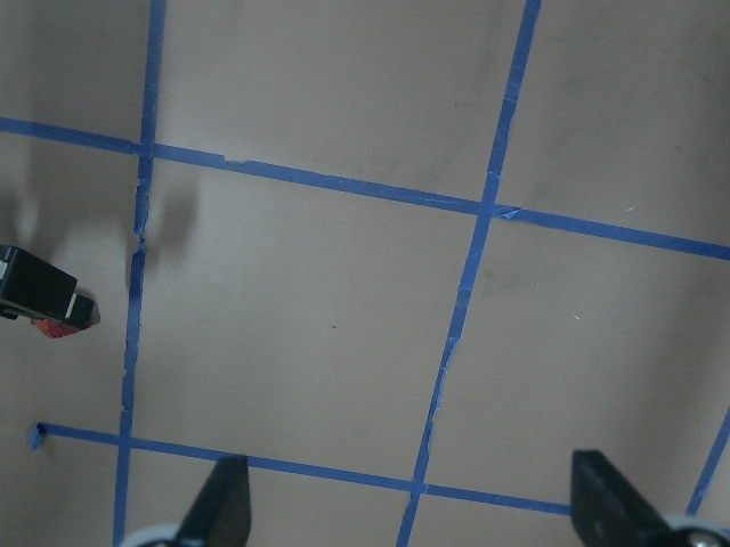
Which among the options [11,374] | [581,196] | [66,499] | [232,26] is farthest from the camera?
[66,499]

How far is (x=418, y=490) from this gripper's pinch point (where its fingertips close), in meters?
0.31

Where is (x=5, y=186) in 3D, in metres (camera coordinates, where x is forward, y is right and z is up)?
(0.375, -0.257, 0.063)

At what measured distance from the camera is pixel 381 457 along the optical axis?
0.43 metres

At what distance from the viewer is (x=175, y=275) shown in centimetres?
39.2

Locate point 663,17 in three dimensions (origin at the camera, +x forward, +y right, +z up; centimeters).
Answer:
(34.5, 19.4, 16.9)

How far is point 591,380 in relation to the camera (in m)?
0.41

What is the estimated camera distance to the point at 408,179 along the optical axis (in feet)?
1.23

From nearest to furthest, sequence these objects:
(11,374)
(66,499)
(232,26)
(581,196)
(232,26) < (581,196) < (11,374) < (66,499)

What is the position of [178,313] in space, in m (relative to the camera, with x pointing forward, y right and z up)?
(0.400, -0.142, -0.029)

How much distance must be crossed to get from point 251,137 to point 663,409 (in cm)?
38.0

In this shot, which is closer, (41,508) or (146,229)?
(146,229)

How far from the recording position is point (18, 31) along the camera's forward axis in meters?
0.35

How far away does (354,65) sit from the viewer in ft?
1.16

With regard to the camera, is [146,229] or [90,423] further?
[90,423]

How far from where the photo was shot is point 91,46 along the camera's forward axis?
1.150 feet

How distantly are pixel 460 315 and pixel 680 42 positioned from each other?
23.6 centimetres

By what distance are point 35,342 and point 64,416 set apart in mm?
65

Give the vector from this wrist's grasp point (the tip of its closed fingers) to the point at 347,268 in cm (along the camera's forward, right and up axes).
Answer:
(23.0, -2.7, 6.3)

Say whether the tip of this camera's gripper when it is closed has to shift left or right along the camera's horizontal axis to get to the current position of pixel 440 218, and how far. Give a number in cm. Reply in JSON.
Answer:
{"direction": "right", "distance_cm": 4.1}

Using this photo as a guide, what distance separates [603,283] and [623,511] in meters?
0.31

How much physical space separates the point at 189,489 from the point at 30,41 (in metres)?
0.36

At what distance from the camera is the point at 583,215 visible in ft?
1.25

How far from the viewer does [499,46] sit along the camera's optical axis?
35.0 centimetres

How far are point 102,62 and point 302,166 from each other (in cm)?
14.9

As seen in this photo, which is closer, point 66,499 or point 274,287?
point 274,287

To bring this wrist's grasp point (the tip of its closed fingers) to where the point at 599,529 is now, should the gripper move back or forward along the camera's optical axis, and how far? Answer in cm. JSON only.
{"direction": "back", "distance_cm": 3.3}
